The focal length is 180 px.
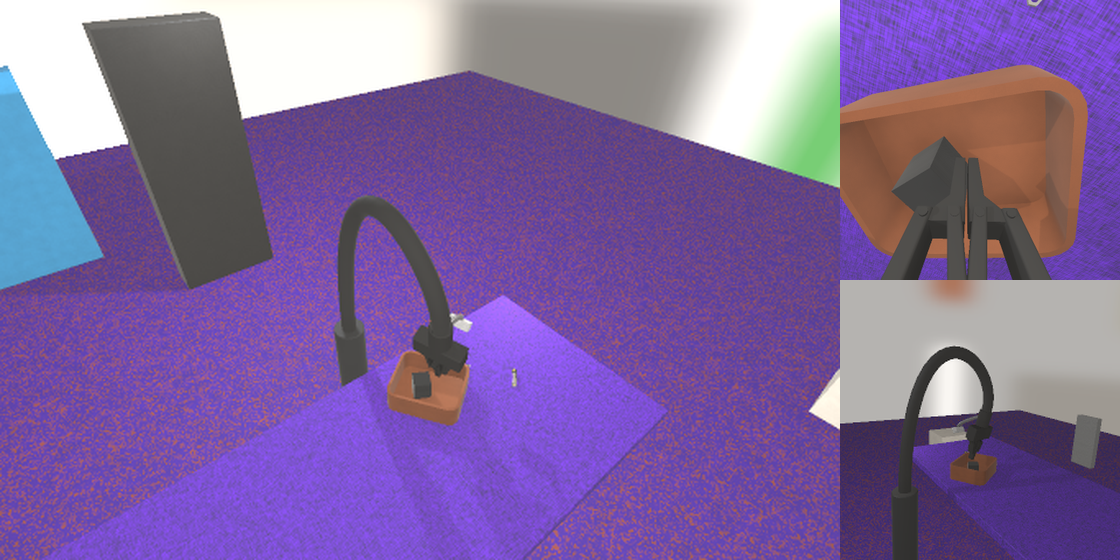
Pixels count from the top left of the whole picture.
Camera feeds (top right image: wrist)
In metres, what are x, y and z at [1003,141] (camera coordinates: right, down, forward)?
(0.021, 0.001, 0.176)

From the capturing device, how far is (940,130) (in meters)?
0.172

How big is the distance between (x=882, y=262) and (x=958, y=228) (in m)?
0.314

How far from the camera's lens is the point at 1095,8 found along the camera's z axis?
129 mm

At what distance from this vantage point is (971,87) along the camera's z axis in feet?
0.333

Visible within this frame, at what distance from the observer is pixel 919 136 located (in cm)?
17.5

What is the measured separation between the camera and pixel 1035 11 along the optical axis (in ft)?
0.425

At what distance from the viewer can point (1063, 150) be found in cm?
13.0

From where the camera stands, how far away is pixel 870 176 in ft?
0.557

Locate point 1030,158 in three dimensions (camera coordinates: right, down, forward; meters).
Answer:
(0.049, 0.018, 0.184)

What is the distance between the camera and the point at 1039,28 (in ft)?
0.441

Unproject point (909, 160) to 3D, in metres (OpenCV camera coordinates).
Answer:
(-0.077, 0.022, 0.190)

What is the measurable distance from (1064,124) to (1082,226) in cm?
17.1

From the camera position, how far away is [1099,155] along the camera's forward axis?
0.184 m
